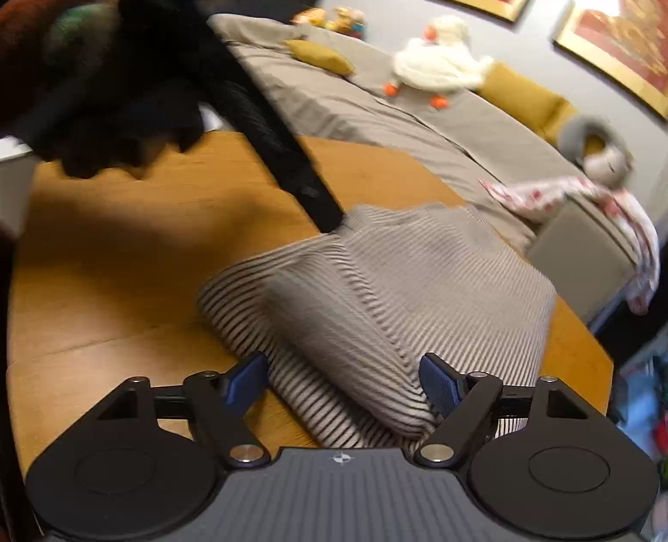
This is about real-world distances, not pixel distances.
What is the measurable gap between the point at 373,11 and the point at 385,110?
4.058 ft

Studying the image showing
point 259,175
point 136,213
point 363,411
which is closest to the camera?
point 363,411

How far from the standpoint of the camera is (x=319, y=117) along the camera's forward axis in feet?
3.518

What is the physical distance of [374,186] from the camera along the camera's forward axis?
40.0 centimetres

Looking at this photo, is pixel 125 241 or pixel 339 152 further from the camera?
pixel 339 152

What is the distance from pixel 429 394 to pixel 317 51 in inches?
74.16

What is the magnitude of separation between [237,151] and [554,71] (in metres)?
1.585

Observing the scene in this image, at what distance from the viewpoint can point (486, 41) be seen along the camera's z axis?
1247 millimetres

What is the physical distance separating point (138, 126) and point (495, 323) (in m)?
0.261

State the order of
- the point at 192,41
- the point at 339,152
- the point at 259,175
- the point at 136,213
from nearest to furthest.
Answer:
1. the point at 192,41
2. the point at 136,213
3. the point at 259,175
4. the point at 339,152

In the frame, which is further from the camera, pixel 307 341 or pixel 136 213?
pixel 136 213

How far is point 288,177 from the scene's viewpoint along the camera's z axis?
13.7cm

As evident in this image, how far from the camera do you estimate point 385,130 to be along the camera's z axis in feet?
3.254

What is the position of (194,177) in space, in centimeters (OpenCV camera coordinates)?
(-12.8, -8.6, 26.9)

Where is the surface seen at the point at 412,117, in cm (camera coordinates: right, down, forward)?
(36.8, -72.9, 138.0)

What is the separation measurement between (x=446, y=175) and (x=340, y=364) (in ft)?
2.776

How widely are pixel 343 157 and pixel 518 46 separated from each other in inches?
59.41

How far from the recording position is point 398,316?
7.33 inches

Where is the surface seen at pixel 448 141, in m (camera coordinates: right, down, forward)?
(0.473, -0.546, 1.220)

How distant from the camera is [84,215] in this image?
18.6 centimetres

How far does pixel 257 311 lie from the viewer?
165mm

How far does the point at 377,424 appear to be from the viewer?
0.144 meters

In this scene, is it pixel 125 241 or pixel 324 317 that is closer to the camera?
pixel 324 317
